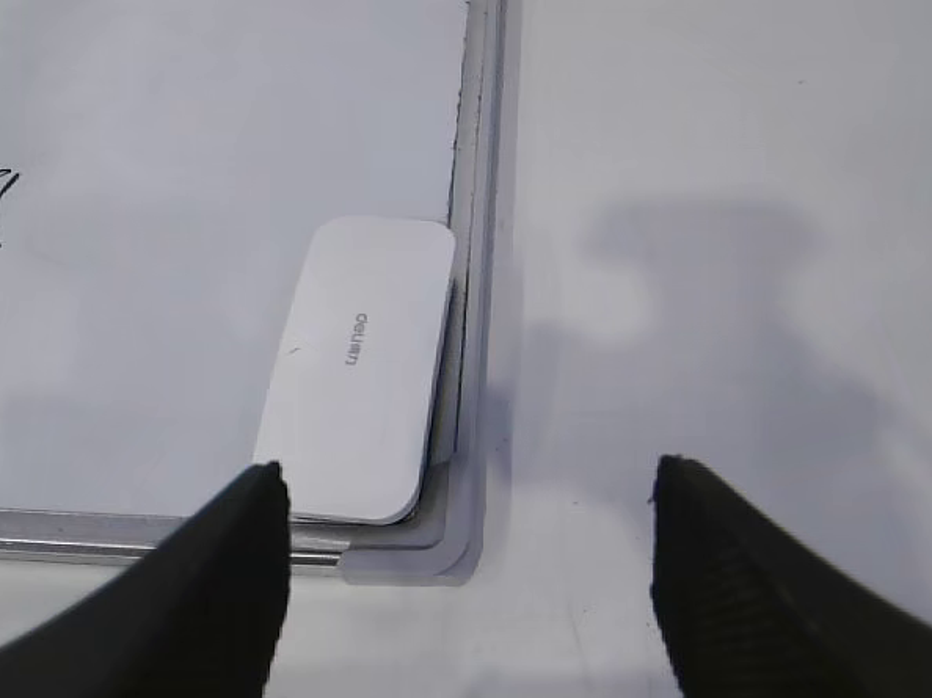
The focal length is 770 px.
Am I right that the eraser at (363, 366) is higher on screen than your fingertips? Yes.
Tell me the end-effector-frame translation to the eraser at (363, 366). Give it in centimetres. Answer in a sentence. The fingertips will meet the eraser at (363, 366) after a gripper-frame move of 3.6 cm left, 5.2 cm down and 16.0 cm forward.
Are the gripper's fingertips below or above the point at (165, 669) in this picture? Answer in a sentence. The gripper's fingertips appear above the point at (165, 669) in the picture.
